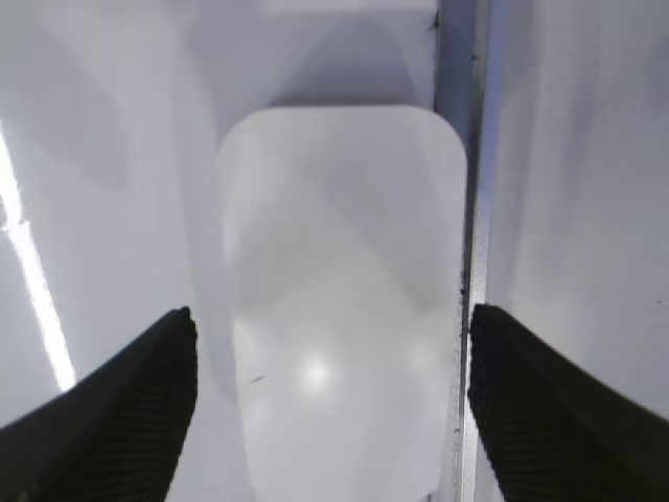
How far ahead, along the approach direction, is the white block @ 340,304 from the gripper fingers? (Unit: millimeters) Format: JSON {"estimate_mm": 11}
